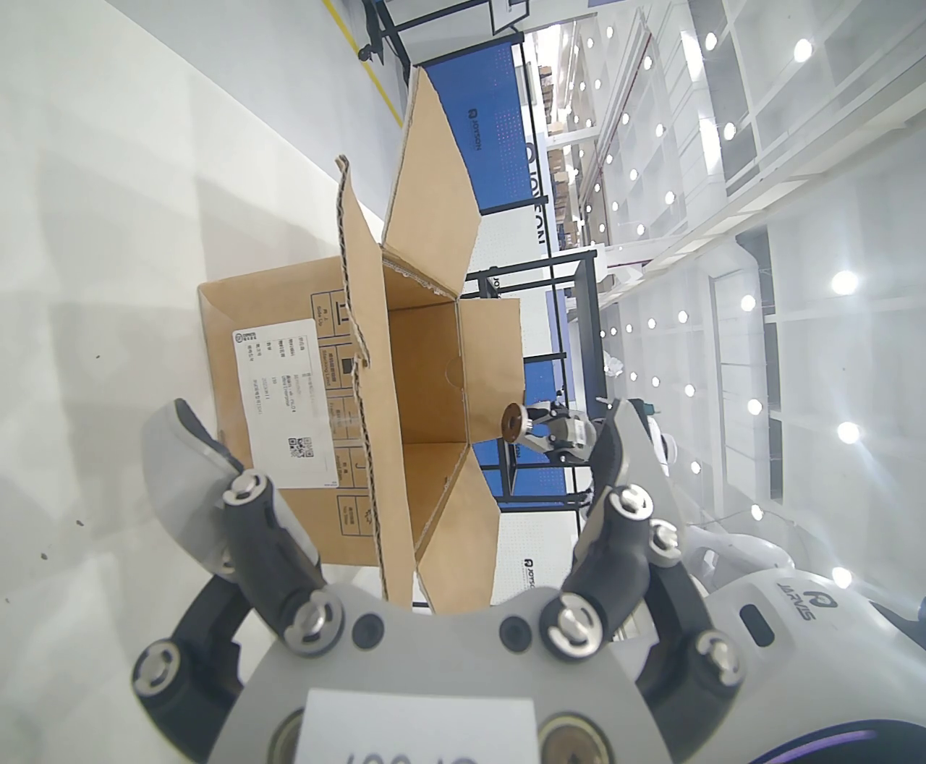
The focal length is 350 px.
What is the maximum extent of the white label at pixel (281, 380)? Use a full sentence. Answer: The span of the white label at pixel (281, 380) along its longest direction is 12.9 cm.
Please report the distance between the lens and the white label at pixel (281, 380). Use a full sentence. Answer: In camera coordinates, the white label at pixel (281, 380) has a depth of 26.5 cm.
